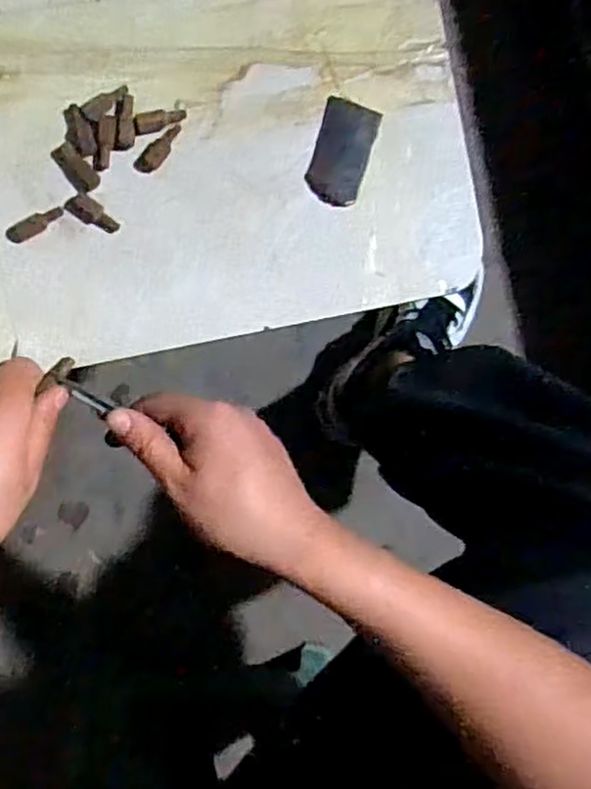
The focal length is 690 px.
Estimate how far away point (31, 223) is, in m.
0.40
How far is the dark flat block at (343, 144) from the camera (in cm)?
40.4
